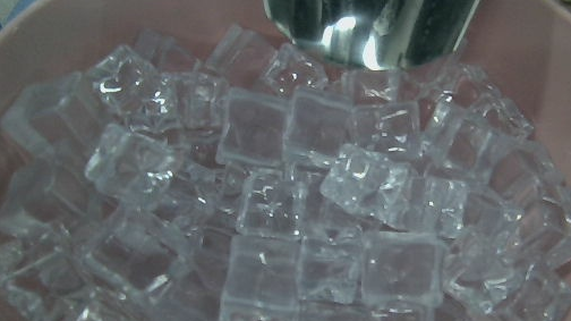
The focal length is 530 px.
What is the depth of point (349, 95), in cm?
20.2
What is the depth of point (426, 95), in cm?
20.8
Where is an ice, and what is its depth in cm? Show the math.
Location: (402, 262)
Edges: (362, 268), (440, 272)
Apparent size = sqrt((440 - 362)^2 + (272 - 268)^2) = 78 px
Physical size ≈ 2.4 cm
Distance from the camera = focal length * physical size / apparent size = 530 * 2.4 / 78 = 16.3 cm
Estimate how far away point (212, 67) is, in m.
0.203
